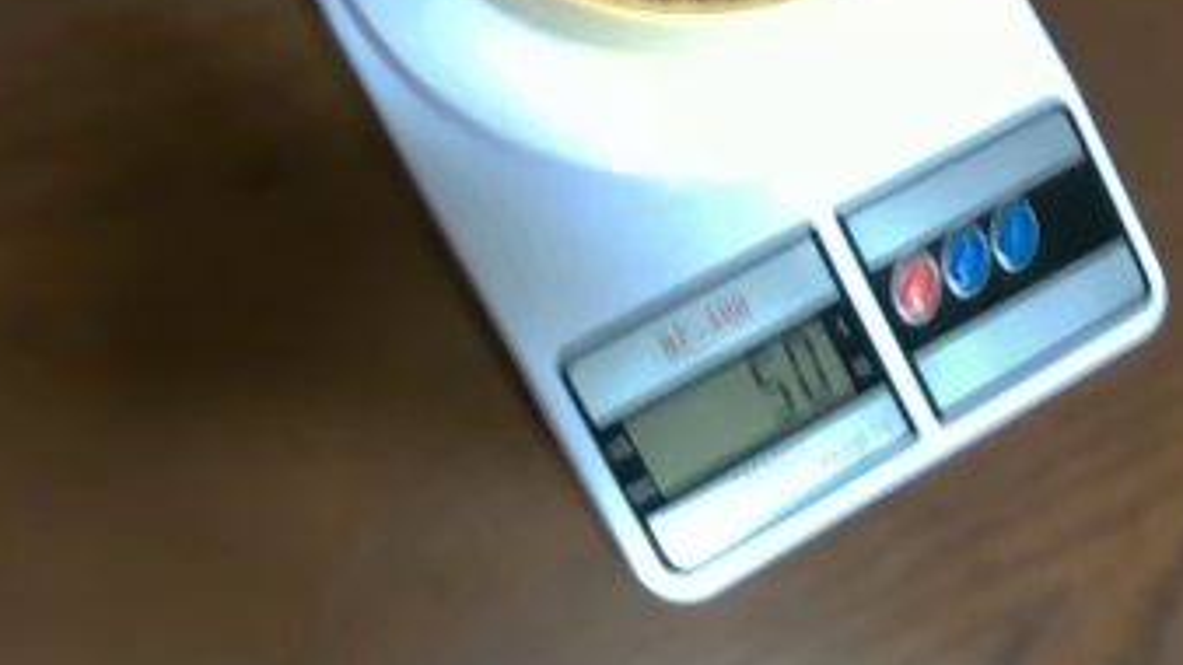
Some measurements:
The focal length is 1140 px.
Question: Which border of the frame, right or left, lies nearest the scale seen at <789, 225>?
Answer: right

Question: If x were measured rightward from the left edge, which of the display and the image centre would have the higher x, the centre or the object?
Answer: the object

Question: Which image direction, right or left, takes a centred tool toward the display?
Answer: right

